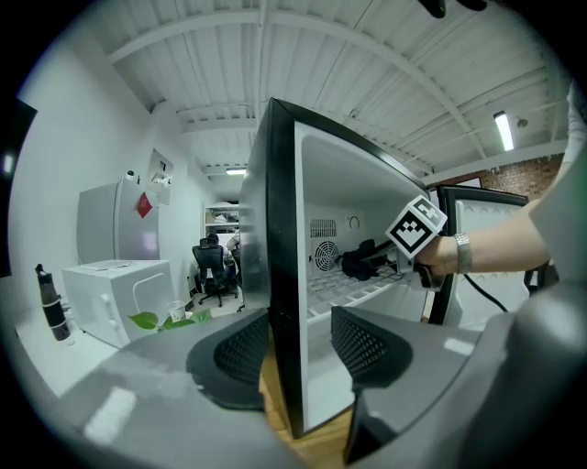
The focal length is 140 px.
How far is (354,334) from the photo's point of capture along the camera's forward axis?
0.068 metres

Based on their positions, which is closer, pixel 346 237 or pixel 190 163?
pixel 346 237

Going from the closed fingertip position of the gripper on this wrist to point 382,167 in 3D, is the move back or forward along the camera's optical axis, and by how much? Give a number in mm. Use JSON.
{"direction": "forward", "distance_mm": 48}

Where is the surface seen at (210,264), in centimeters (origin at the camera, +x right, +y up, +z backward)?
(-152.0, -44.5, -211.9)

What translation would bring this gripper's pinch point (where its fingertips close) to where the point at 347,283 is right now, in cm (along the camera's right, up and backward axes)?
(9.3, -4.1, -16.4)

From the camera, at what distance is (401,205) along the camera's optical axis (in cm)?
33.2

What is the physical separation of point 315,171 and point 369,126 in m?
2.730

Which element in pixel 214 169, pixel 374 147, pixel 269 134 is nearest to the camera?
pixel 269 134

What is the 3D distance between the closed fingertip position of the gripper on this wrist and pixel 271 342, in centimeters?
4.5

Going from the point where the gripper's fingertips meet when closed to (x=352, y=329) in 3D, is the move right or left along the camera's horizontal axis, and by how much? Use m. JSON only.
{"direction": "right", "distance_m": 0.024}

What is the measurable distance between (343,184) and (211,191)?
14.038ft

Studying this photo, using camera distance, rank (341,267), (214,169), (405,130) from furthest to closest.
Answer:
1. (214,169)
2. (405,130)
3. (341,267)

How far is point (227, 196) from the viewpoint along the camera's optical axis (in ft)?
12.082

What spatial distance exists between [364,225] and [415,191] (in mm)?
216

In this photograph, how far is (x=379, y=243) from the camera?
40.4 centimetres

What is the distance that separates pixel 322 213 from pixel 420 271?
263mm

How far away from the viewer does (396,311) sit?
0.339m

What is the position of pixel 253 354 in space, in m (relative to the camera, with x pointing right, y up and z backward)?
(-0.029, -0.073, -0.070)

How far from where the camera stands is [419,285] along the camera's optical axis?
205 mm

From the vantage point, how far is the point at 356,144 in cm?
13.0

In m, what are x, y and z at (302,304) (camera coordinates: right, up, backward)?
(0.002, -0.051, -0.101)

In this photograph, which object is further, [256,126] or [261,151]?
[256,126]

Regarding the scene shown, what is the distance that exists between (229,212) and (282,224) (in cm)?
364.1

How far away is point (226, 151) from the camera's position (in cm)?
249.3

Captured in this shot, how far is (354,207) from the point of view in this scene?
40.4 centimetres

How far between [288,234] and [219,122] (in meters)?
2.659
